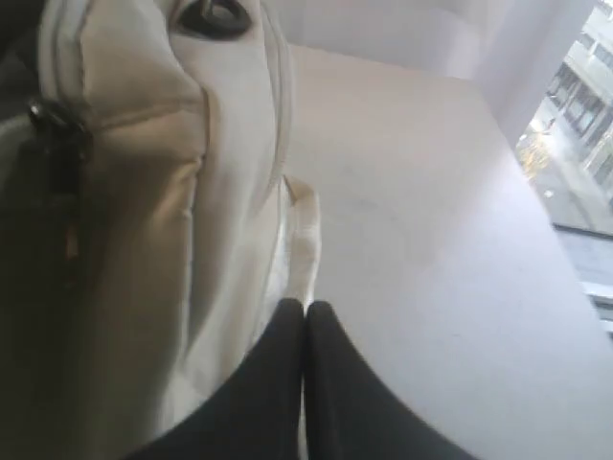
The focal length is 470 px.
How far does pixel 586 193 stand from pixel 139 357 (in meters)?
2.156

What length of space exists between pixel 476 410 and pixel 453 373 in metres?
0.025

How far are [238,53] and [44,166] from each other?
7.8cm

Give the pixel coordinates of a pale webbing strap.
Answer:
(305, 231)

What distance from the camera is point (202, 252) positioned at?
0.136 metres

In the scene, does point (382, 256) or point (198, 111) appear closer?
point (198, 111)

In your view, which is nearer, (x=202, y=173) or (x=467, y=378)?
(x=202, y=173)

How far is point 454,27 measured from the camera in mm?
723

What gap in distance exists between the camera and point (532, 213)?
457 millimetres

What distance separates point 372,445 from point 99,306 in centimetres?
10.9

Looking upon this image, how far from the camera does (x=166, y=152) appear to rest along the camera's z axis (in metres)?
0.128

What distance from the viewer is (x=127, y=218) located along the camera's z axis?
136mm

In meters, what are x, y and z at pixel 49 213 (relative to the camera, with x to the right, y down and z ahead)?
(-0.076, 0.001, 0.141)

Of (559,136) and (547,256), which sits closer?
(547,256)

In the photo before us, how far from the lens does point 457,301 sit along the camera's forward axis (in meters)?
0.349

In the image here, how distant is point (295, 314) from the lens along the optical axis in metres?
0.105

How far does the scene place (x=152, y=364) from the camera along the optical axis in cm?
14.2

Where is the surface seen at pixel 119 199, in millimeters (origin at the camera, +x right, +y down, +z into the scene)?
(-54, -3, 136)
